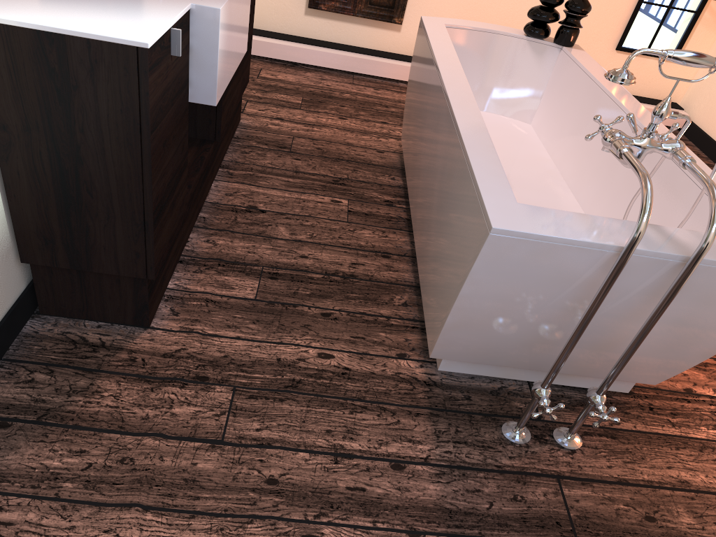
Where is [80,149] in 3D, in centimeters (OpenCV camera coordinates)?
(-66, -34, 148)

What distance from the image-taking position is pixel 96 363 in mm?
1740

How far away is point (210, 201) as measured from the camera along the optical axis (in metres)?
2.57

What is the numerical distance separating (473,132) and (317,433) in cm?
97

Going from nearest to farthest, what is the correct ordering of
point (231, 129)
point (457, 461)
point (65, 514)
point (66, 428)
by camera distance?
point (65, 514) < point (66, 428) < point (457, 461) < point (231, 129)

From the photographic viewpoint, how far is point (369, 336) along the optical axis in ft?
6.69

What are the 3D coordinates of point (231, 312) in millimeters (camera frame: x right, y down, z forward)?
(-410, 64, 2013)

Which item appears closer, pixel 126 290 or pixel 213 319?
pixel 126 290

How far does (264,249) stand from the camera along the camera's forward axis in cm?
234

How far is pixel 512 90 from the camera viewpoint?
3147mm

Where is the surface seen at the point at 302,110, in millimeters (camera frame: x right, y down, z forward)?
(-323, -1065, 3602)

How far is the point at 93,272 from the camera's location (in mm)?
1745

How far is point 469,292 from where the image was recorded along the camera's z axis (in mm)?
1524

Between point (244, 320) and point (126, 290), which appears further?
point (244, 320)

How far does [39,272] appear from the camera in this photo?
68.7 inches

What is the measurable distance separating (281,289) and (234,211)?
21.4 inches

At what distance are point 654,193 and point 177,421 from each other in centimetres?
162

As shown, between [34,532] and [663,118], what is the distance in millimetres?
1694

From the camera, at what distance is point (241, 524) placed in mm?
1441

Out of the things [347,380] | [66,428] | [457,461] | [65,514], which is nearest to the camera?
[65,514]

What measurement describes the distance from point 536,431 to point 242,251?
1.21m

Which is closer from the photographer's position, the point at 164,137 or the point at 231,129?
the point at 164,137

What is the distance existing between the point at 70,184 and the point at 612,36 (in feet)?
13.4
